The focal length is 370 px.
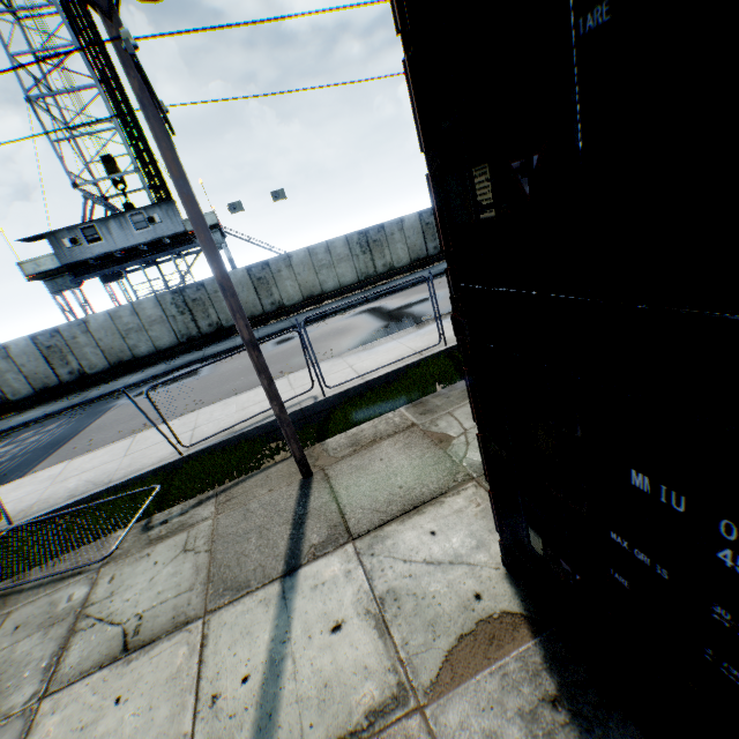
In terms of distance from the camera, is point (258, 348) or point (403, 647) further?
point (258, 348)

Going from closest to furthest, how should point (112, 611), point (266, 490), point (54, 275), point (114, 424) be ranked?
point (112, 611) < point (266, 490) < point (114, 424) < point (54, 275)

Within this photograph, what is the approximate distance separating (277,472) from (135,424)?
8453mm

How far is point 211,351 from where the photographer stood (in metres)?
19.2

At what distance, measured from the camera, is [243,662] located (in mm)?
4027

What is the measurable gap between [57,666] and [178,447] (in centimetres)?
533

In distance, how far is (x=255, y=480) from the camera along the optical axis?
7.16 metres

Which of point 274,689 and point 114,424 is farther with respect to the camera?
point 114,424

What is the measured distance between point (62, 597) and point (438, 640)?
5.88 m

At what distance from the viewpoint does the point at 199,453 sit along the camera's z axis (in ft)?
29.9

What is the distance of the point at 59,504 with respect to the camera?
8594 mm

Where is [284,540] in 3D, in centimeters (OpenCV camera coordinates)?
(-126, 255, 550)

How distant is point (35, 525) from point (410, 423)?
8.24 meters

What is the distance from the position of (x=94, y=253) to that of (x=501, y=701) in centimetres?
2657

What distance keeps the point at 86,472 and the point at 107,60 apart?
2716cm

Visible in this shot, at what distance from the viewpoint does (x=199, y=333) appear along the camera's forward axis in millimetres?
20906

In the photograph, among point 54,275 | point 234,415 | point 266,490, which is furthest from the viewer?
point 54,275

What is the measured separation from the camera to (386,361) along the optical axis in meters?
10.9

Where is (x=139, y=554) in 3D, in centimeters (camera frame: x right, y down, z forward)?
(-383, 308, 615)

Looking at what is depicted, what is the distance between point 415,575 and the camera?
4383 millimetres

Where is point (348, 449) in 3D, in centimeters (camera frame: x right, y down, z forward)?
(-42, 157, 723)

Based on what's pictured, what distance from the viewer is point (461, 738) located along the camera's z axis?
2971 millimetres

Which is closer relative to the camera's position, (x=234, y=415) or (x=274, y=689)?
(x=274, y=689)
